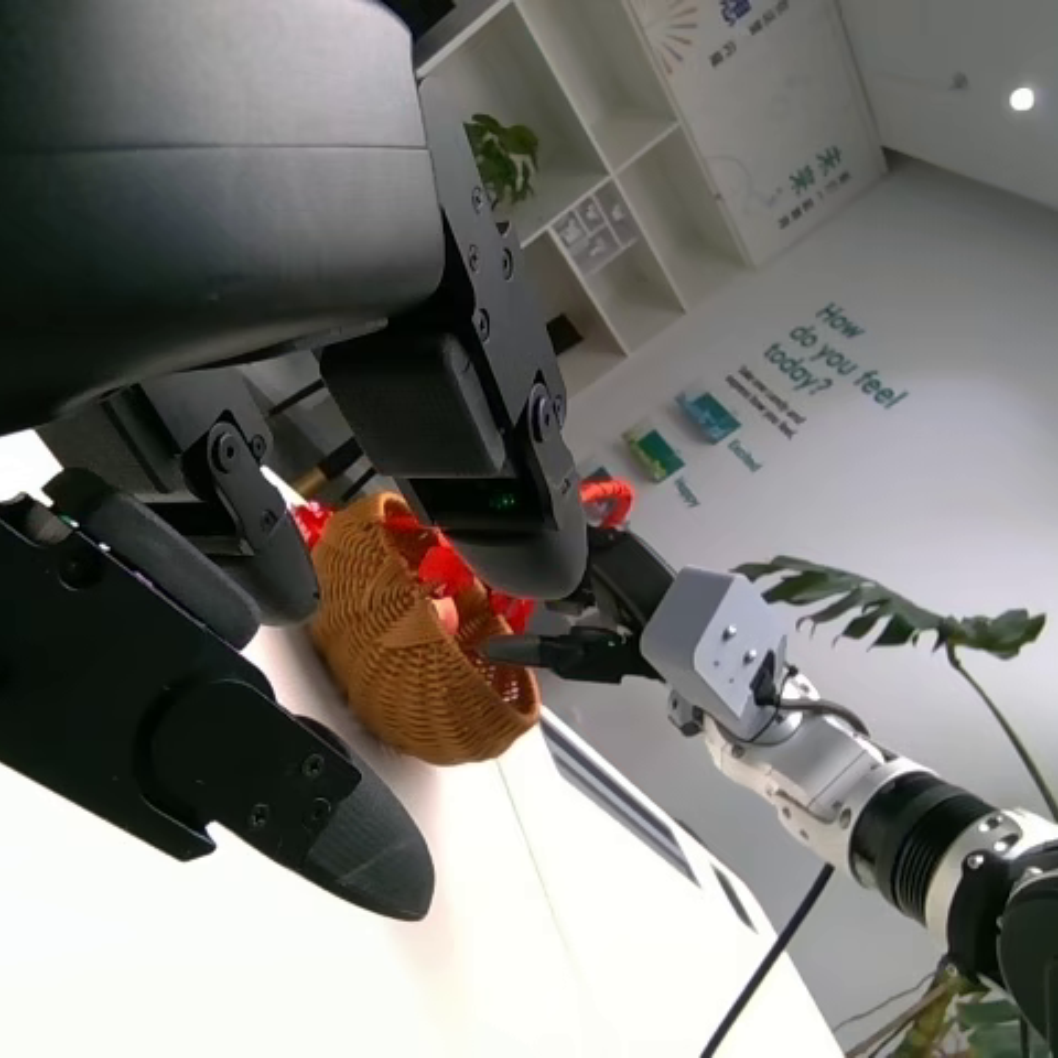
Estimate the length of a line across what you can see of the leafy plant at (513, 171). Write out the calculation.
Physical size ≈ 34.2 cm
Edges: (496, 120), (523, 200)
Apparent size = √((523 - 496)² + (200 - 120)²) = 84 px
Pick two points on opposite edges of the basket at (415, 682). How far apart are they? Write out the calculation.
Physical size ≈ 17.1 cm
Edges: (344, 511), (482, 760)
Apparent size = √((482 - 344)² + (760 - 511)²) = 285 px
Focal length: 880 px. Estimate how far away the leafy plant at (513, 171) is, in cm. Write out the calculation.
Distance from the camera = focal length × physical size / apparent size = 880 × 34.2 / 84 = 358.3 cm
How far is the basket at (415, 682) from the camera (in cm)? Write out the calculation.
Distance from the camera = focal length × physical size / apparent size = 880 × 17.1 / 285 = 52.8 cm
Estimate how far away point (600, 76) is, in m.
3.632
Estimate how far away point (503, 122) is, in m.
3.687
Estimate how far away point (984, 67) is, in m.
2.990
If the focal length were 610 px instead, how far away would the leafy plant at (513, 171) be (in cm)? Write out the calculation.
Distance from the camera = focal length × physical size / apparent size = 610 × 34.2 / 84 = 248.4 cm
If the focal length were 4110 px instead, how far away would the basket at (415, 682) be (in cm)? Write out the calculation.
Distance from the camera = focal length × physical size / apparent size = 4110 × 17.1 / 285 = 246.6 cm
